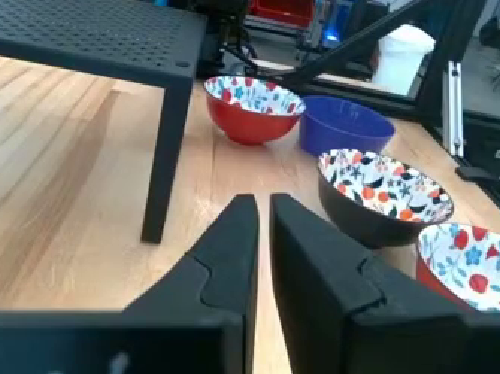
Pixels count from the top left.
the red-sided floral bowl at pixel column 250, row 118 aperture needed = 0.11 meters
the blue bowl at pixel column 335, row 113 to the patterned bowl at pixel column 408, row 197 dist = 0.21 meters
